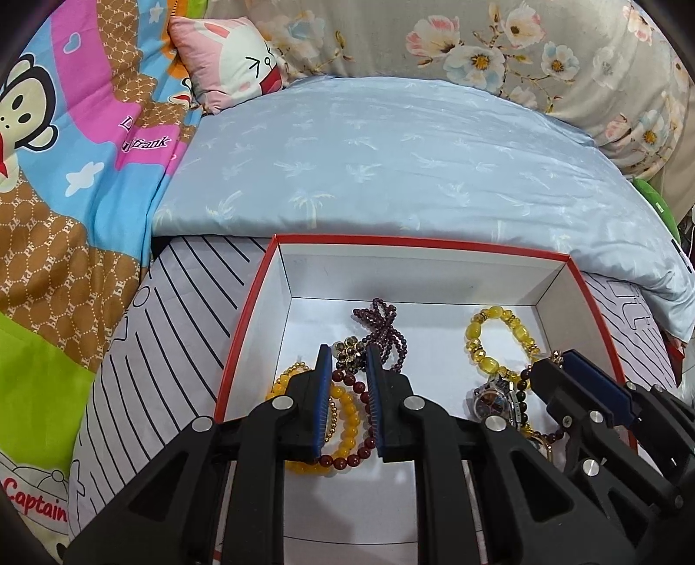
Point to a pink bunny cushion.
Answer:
(230, 61)

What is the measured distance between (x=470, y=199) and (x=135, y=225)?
366mm

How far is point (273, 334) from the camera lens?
16.9 centimetres

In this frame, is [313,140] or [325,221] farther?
[313,140]

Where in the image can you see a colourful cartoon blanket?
[65,174]

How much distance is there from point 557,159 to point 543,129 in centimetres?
29.8

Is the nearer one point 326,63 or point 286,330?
point 286,330

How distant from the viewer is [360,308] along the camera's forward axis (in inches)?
7.99

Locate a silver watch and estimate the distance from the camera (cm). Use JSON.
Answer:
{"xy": [495, 400], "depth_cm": 13.8}

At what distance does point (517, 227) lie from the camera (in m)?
0.22

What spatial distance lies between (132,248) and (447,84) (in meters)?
0.95

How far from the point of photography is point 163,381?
15.7 cm

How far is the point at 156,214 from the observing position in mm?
238

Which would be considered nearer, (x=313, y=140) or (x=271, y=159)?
(x=271, y=159)

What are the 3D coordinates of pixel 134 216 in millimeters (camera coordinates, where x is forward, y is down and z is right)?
(226, -75, -243)

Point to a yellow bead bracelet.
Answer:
(495, 343)

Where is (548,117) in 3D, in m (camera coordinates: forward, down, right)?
(0.643, -0.620, 0.756)

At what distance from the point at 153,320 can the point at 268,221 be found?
140 mm

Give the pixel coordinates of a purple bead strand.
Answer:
(382, 330)

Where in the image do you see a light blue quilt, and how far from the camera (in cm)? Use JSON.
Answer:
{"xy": [391, 161], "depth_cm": 29.7}

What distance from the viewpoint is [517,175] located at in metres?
0.31

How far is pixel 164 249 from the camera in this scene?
254 mm

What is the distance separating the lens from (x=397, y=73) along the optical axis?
695mm
